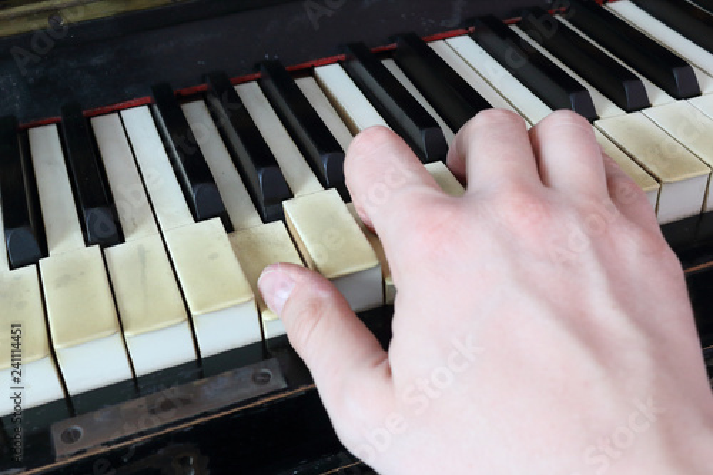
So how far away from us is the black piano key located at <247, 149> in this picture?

55.1 centimeters

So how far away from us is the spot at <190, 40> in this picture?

61.7 centimeters

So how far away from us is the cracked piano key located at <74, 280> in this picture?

48.9 centimeters

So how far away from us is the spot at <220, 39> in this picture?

62.3 centimeters

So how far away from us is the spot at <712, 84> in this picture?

61.0 centimeters

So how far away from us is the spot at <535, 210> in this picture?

44.7 centimeters

